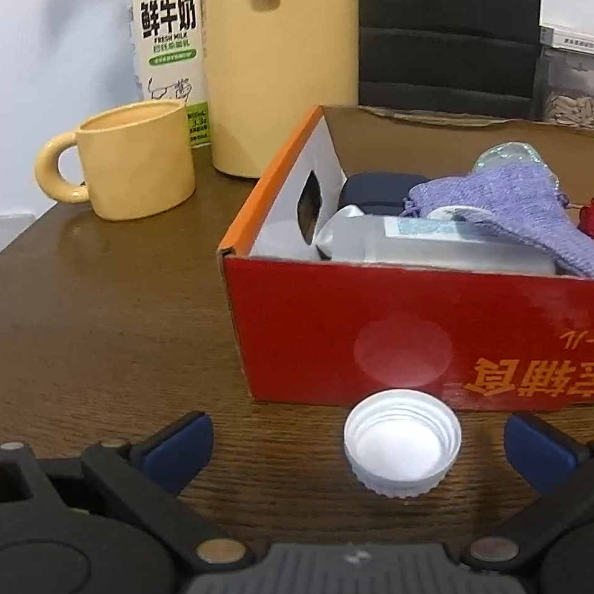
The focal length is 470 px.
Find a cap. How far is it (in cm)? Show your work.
Pixel: (403, 452)
Edge pixels: (343, 443), (461, 443)
Apparent span = 461 - 343 = 118 px
Real span: about 4.1 cm
Distance from the camera = focal length * real span / apparent span = 470 * 4.1 / 118 = 16.3 cm
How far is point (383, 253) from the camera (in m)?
0.161
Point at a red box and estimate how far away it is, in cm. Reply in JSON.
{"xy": [487, 345], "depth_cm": 15.9}
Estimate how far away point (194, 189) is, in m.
0.369
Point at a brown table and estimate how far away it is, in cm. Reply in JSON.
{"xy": [82, 321], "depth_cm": 23.2}
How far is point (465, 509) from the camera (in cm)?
14.9
